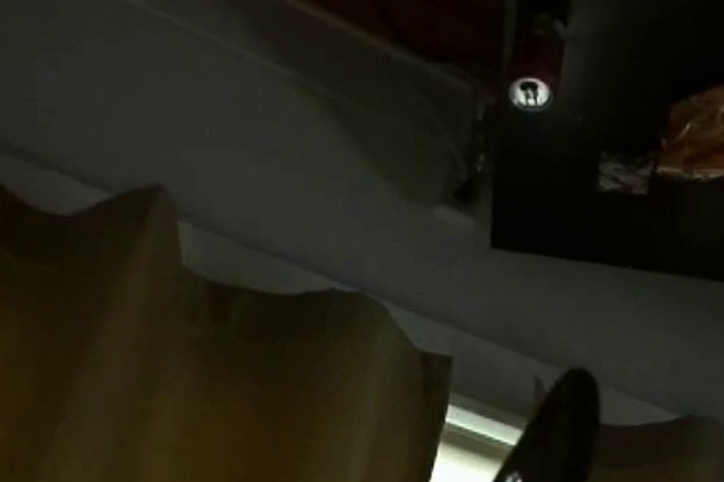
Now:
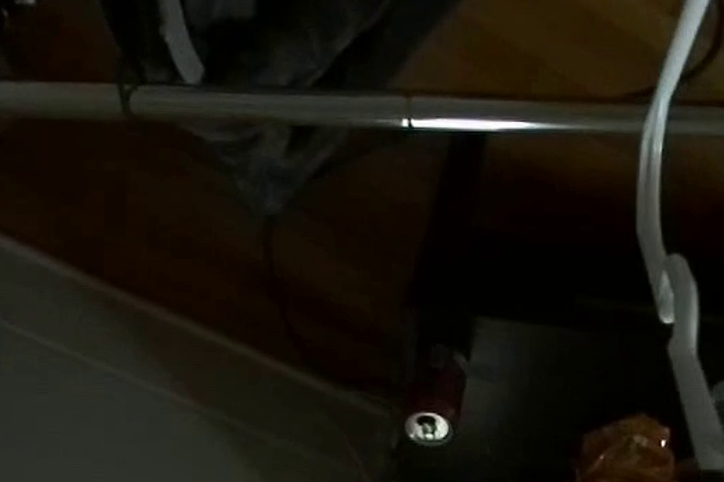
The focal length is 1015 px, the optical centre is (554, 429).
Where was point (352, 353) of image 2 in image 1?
[437, 23]
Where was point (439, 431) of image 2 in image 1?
[540, 97]
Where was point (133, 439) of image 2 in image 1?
[240, 106]
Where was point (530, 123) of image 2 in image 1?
out of view
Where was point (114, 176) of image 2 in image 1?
out of view
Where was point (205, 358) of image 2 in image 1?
[296, 25]
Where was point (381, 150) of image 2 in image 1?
out of view
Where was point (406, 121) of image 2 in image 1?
out of view
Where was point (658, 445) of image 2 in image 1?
out of view
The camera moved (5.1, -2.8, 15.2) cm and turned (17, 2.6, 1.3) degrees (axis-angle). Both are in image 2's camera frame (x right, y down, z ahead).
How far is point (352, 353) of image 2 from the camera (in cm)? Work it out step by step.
Same point in image 1: (437, 23)
Lens distortion: small
With the camera's turn undone = (437, 23) rotated by (-17, -2.6, -1.3) degrees = (394, 345)
Shift in x = 394 - 352 = 42 px
Pixels from centre = 394 - 554 = -160 px
Depth = (focal length × move right - pixels from centre × move ahead) / shift = (1015 × 5.1 - (-160) × 15.2) / 42 = (5176.5 - (-2432)) / 42 = 7608.5 / 42 = 181.2 cm
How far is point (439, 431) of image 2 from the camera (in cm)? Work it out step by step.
Same point in image 1: (540, 97)
Lens distortion: small
With the camera's turn undone = (540, 97) rotated by (-17, -2.6, -1.3) degrees = (492, 410)
Shift in x = 492 - 439 = 53 px
Pixels from centre = 492 - 554 = -62 px
Depth = (focal length × move right - pixels from centre × move ahead) / shift = (1015 × 5.1 - (-62) × 15.2) / 53 = (5176.5 - (-942.4)) / 53 = 6118.9 / 53 = 115.5 cm
